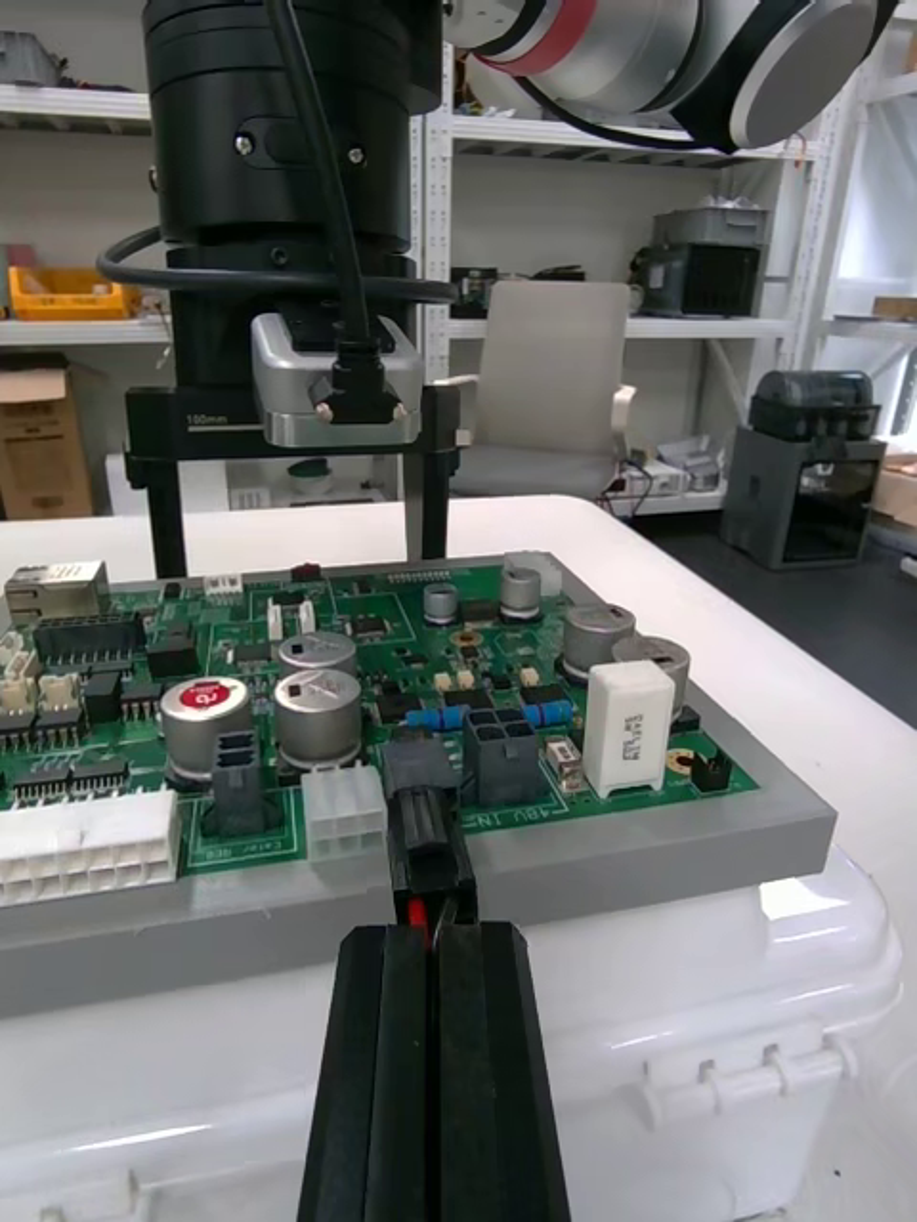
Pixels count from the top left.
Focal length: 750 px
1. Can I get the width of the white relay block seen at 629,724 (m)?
0.016 m
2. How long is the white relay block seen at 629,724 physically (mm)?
25 mm
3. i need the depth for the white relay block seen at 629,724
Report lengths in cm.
14.1 cm
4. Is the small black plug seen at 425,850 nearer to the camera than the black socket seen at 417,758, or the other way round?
the small black plug
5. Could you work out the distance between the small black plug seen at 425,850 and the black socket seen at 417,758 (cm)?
2.4 cm
